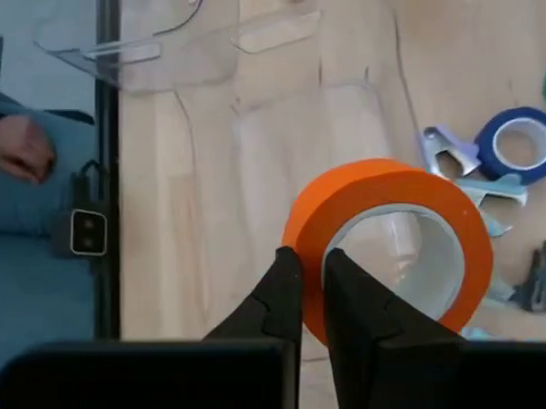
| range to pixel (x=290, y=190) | 35.3 cm. |
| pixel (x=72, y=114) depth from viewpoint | 43.2 cm. |
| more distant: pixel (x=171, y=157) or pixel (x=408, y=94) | Pixel (x=171, y=157). |
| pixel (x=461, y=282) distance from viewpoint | 11.5 cm. |
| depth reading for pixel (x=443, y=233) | 11.3 cm. |
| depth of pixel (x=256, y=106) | 37.7 cm. |
